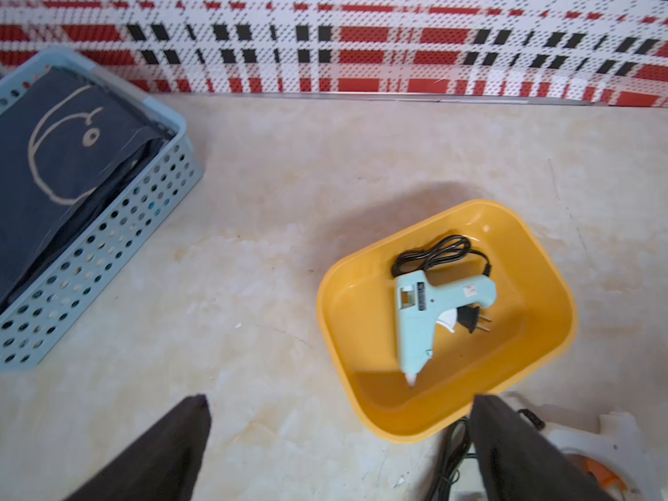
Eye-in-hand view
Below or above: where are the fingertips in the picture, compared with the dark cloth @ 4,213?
below
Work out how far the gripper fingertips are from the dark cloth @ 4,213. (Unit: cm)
37.8 cm
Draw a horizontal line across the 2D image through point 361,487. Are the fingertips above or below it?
above
